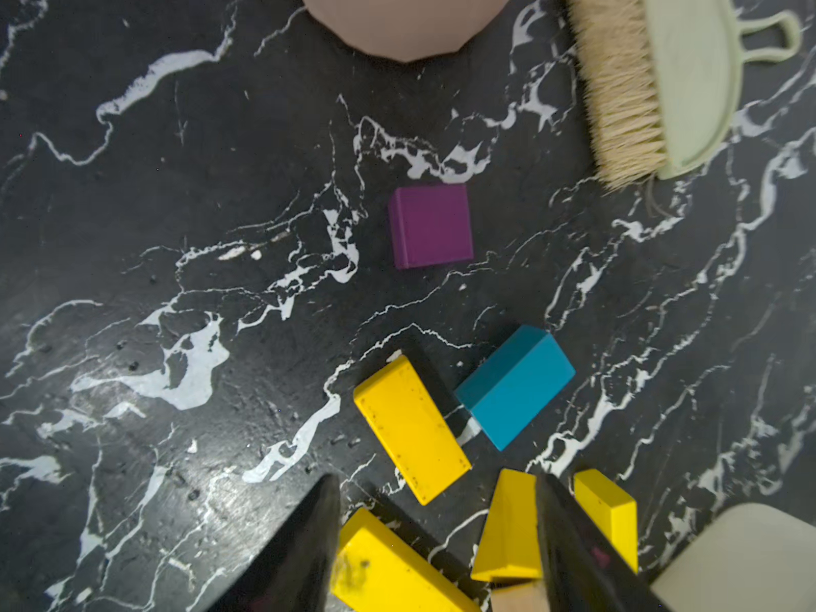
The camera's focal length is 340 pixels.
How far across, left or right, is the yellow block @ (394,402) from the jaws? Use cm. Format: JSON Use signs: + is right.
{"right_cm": -2.0}
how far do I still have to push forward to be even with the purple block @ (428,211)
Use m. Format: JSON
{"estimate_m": 0.072}
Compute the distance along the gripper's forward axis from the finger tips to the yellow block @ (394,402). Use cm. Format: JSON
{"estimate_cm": 5.3}
